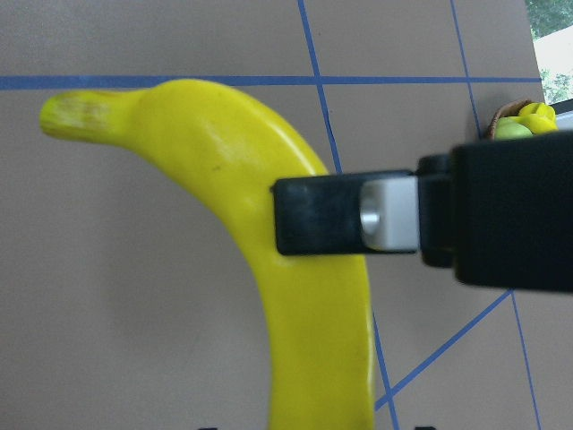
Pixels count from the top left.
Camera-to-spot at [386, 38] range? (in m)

Looks like 0.599 m.

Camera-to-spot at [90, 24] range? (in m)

Looks like 0.332 m.

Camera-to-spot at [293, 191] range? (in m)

Looks like 0.110 m.

